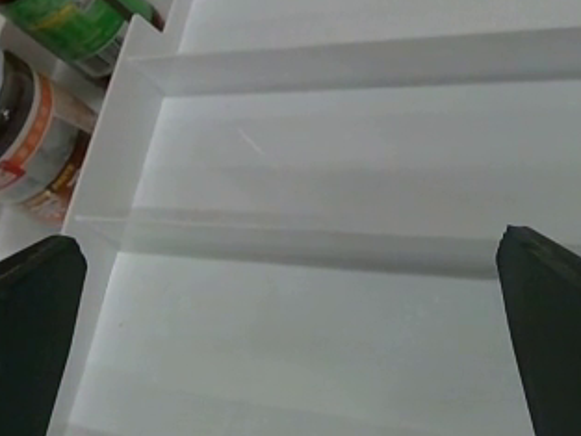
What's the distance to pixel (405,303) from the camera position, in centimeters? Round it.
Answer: ~27 centimeters
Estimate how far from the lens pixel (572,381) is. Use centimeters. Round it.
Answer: ~11 centimeters
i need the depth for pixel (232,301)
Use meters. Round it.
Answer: ~0.31 meters
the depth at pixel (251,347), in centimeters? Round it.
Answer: ~30 centimeters
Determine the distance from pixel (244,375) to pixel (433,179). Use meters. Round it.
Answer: ~0.11 meters
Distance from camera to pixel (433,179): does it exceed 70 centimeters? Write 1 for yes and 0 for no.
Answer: 0
